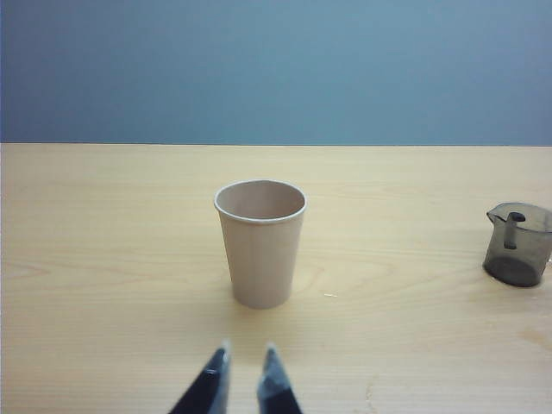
3.2 in: is the paper cup wider than that? Write 1 for yes and 0 for no. Answer: 0
What's the end-to-end length of the paper cup, in inches? Answer: 4 in
I want to know how far the paper cup is from the camera. (Unit: inches) Answer: 12 in
